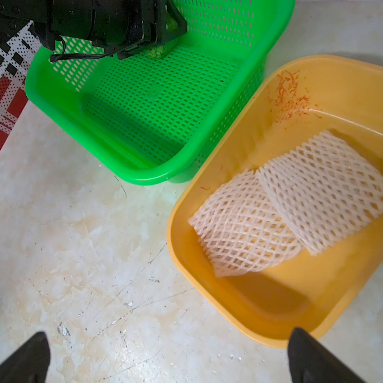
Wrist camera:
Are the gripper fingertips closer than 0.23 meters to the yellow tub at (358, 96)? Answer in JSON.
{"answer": false}
